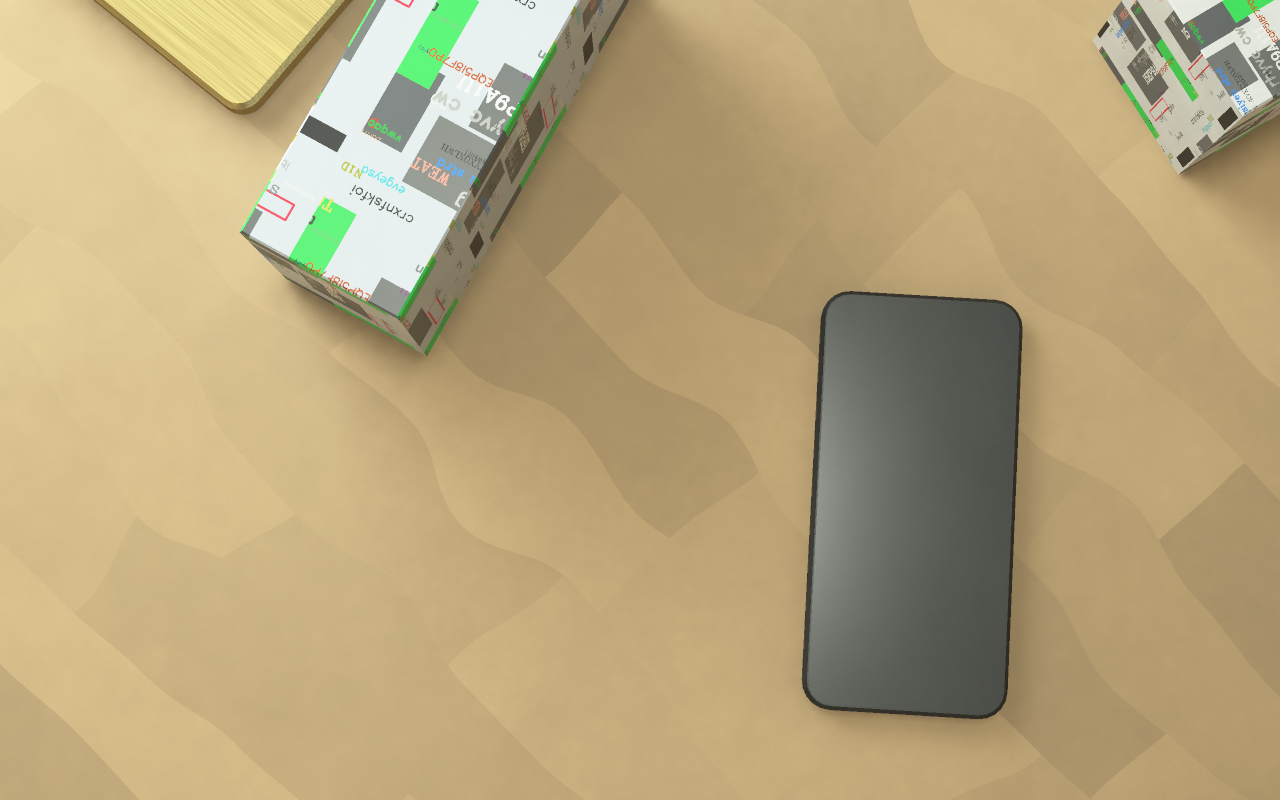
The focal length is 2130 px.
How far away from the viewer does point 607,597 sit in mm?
815

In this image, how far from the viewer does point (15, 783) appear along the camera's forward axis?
80.8 centimetres

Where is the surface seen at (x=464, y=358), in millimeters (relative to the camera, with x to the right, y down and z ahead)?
(-68, -16, 826)

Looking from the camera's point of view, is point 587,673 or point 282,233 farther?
point 587,673

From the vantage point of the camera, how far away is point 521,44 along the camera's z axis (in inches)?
29.20

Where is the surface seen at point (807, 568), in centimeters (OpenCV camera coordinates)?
(6.4, 6.4, 81.4)

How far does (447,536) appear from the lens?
2.683ft

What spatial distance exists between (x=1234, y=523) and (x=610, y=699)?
0.816 feet

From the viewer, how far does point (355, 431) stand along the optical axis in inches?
32.38

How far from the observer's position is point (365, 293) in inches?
28.82

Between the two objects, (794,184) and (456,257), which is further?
(794,184)

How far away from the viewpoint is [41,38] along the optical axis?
0.841 m

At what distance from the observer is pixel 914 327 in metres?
0.818

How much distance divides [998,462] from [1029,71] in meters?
0.156

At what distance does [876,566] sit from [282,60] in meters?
0.302

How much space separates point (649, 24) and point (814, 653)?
255mm
